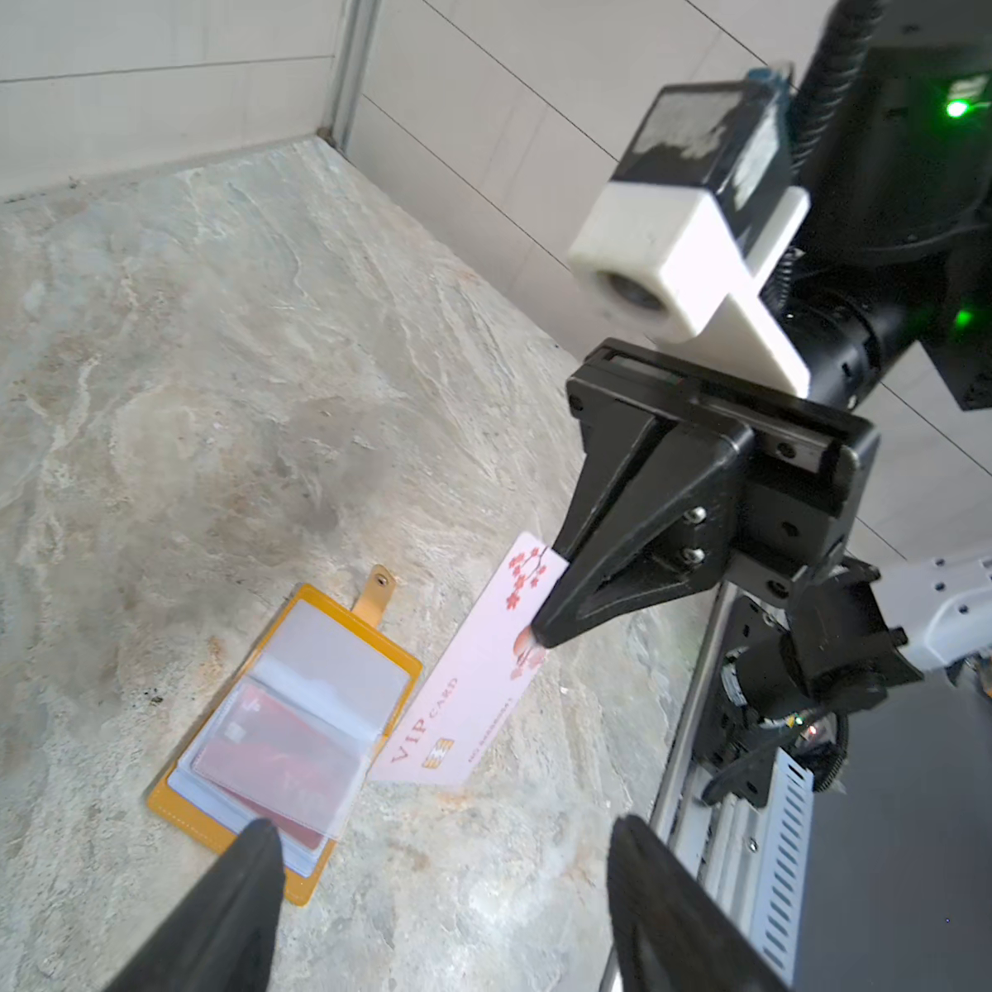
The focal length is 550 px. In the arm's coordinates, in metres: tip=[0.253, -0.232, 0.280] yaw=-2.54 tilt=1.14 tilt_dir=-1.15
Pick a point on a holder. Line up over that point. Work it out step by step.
Holder: at (298, 885)
Spot straight below the gripper: (253, 933)
Offset right in the picture ≈ 0.021 m
Offset up in the picture ≈ 0.021 m
Picture right, in the arm's axes = (cos(yaw), sin(yaw)) = (cos(-2.54), sin(-2.54)) = (-0.824, -0.566)
Picture up, in the arm's axes = (-sin(yaw), cos(yaw)) = (0.566, -0.824)
Move = offset right * picture right + offset up * picture up = 0.021 * (-0.824, -0.566) + 0.021 * (0.566, -0.824) = (-0.005, -0.029) m
New position = tip + move = (0.253, -0.232) + (-0.005, -0.029) = (0.248, -0.261) m
Distance to move = sqrt((-0.005)^2 + (-0.029)^2) = 0.029 m
Lined up to begin with (within 0.02 m)? 0.029 >= 0.02, so no
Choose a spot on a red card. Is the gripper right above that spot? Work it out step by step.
Red card: at (279, 765)
Spot straight below the gripper: (253, 933)
Offset right in the picture ≈ -0.001 m
Offset up in the picture ≈ 0.077 m
Picture right, in the arm's axes = (cos(yaw), sin(yaw)) = (cos(-2.54), sin(-2.54)) = (-0.824, -0.566)
Picture up, in the arm's axes = (-sin(yaw), cos(yaw)) = (0.566, -0.824)
Move = offset right * picture right + offset up * picture up = -0.001 * (-0.824, -0.566) + 0.077 * (0.566, -0.824) = (0.044, -0.063) m
New position = tip + move = (0.253, -0.232) + (0.044, -0.063) = (0.297, -0.295) m
Distance to move = sqrt(0.044^2 + (-0.063)^2) = 0.077 m
Lined up (within 0.02 m)? 0.077 >= 0.02, so no
